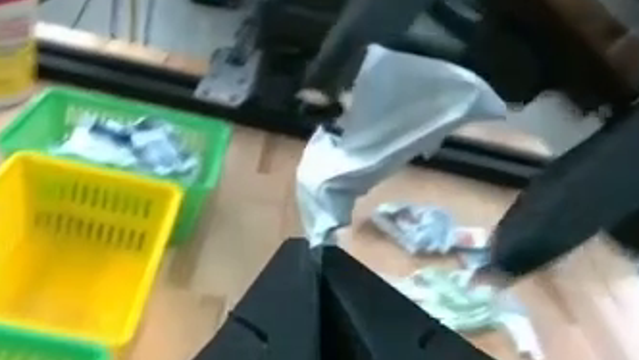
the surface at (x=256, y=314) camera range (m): 0.08
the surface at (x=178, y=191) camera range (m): 0.40
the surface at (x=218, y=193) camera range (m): 0.53
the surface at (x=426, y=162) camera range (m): 0.68
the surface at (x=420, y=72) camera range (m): 0.13
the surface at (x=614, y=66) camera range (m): 0.15
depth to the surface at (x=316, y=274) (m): 0.09
